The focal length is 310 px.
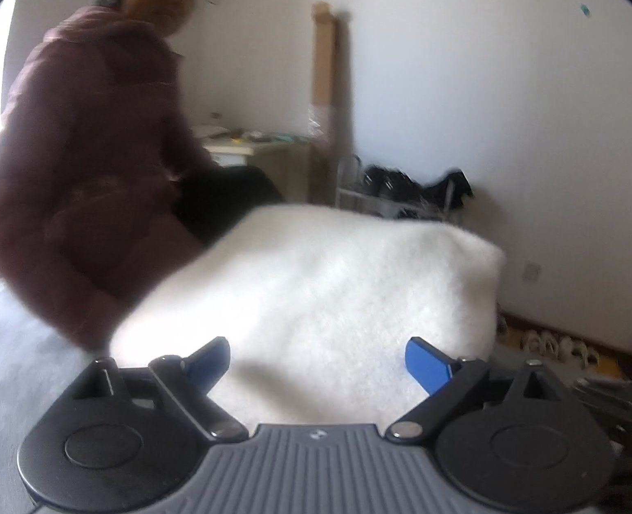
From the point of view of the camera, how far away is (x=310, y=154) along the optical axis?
1684 mm

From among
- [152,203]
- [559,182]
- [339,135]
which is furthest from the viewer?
[339,135]

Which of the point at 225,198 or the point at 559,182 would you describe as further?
the point at 559,182

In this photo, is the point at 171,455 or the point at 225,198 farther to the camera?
the point at 225,198

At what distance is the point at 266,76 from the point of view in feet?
5.44

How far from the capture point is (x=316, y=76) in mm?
1457

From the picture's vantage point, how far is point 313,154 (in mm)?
1675

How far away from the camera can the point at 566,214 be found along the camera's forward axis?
3.371ft

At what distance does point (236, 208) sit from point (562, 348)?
1.56m

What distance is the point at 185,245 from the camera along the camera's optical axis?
0.56 metres

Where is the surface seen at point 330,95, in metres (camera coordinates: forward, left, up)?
(1.482, -0.073, 0.868)

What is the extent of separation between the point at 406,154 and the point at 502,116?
1.720 feet

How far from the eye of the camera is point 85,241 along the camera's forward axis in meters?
0.39

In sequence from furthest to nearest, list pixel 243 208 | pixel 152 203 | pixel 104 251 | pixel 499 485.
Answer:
pixel 243 208, pixel 152 203, pixel 104 251, pixel 499 485

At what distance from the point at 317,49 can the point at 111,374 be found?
1.75 meters

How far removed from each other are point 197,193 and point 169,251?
173 mm

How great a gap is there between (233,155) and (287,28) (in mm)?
898

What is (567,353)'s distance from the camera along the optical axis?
3.491 feet

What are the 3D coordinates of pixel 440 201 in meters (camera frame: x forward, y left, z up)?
(1.204, -0.526, 0.239)

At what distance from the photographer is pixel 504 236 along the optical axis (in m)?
1.25

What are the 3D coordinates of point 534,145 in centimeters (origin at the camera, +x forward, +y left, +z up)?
(102.1, -94.9, 49.6)

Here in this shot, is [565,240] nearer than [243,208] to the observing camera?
No

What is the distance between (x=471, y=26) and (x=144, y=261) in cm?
152.2
